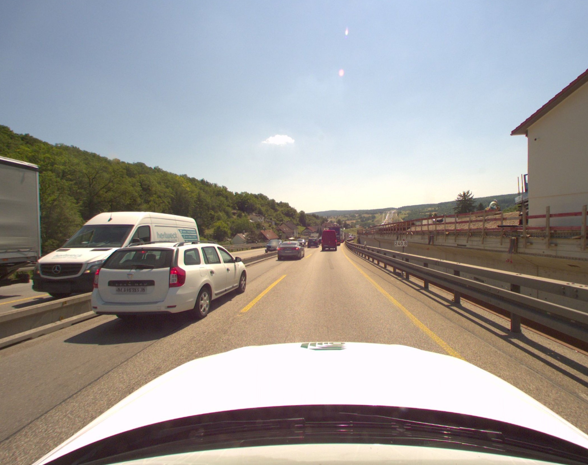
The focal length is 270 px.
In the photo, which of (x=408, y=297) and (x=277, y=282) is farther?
(x=277, y=282)

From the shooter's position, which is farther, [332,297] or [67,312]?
[332,297]

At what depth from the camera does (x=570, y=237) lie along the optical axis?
30.9 ft

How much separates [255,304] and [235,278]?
1361 millimetres

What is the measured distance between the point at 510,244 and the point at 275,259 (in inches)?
600

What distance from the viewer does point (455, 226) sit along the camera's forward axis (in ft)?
72.6

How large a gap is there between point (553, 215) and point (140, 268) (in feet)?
46.7

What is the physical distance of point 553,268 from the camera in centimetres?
1156

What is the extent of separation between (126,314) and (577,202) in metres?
14.9

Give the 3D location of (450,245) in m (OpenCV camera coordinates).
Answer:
(11.70, 0.97, 19.28)

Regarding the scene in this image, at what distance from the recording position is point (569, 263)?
1007 centimetres

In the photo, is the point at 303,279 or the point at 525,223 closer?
the point at 303,279

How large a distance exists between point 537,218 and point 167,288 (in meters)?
15.3

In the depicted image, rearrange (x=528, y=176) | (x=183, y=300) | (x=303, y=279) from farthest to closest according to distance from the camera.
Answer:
(x=528, y=176), (x=303, y=279), (x=183, y=300)

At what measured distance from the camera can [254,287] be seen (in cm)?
895

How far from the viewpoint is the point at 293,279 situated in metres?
10.4

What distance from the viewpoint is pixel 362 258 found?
2069 centimetres

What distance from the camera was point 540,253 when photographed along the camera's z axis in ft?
36.3

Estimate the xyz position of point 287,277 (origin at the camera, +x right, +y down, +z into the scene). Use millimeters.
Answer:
(-252, 1824, 11317)

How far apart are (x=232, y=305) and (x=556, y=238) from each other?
12.8 m

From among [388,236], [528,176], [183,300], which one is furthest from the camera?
[388,236]

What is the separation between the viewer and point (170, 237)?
1071 centimetres

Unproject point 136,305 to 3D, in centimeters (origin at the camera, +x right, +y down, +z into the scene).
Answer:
(-239, 110, 441)
